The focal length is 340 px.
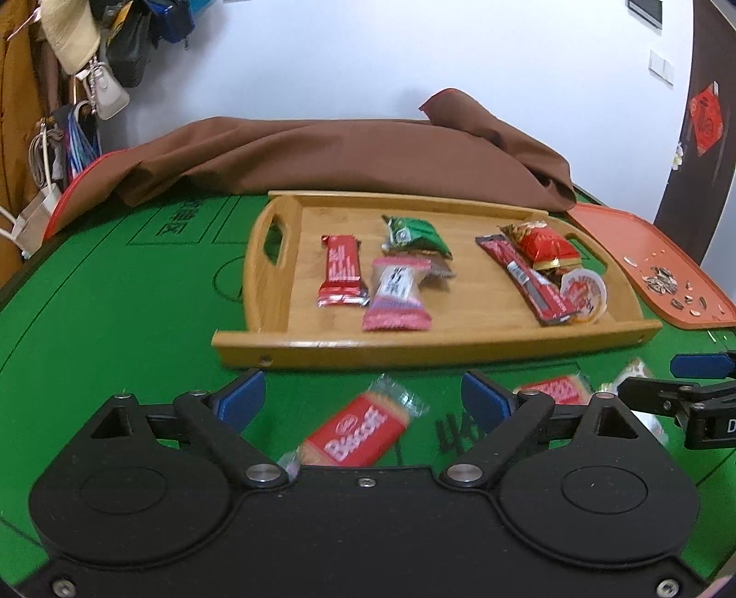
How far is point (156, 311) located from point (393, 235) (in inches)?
8.56

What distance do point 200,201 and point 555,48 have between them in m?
1.09

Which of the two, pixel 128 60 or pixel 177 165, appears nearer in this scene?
pixel 177 165

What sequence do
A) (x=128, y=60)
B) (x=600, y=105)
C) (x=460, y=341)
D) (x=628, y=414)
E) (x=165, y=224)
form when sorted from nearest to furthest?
1. (x=628, y=414)
2. (x=460, y=341)
3. (x=165, y=224)
4. (x=128, y=60)
5. (x=600, y=105)

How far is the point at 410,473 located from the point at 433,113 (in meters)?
0.81

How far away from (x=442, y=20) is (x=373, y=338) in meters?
0.97

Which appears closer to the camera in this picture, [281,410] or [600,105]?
[281,410]

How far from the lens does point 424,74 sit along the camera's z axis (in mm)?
826

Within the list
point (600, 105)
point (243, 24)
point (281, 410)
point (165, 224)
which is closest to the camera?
point (281, 410)

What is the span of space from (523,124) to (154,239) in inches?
41.28

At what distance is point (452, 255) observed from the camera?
32.4 centimetres

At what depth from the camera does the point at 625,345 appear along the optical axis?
0.25m

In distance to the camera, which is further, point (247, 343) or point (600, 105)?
point (600, 105)

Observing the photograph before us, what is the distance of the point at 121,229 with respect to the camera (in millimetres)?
352

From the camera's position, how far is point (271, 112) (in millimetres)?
864

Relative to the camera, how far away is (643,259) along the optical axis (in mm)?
412

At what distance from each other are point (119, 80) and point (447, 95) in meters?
0.75

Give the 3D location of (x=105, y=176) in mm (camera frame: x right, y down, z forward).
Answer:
(-337, -147, 331)

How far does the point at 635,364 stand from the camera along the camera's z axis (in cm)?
21.4

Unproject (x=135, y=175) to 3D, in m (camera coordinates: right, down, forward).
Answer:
(-0.307, -0.152, 0.362)

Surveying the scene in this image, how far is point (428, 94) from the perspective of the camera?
33.99 inches

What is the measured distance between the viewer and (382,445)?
0.554ft

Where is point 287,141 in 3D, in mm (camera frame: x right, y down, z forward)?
(-108, -202, 430)
